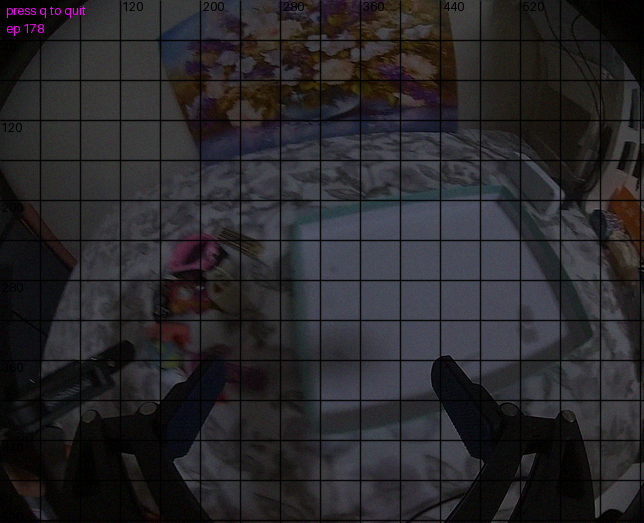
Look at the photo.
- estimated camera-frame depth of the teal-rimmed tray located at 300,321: 21cm
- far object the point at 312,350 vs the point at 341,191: the point at 341,191
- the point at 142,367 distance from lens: 25cm
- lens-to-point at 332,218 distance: 28cm
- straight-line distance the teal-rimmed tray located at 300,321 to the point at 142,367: 24cm
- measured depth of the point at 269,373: 22cm
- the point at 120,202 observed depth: 59cm
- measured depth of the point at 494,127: 40cm
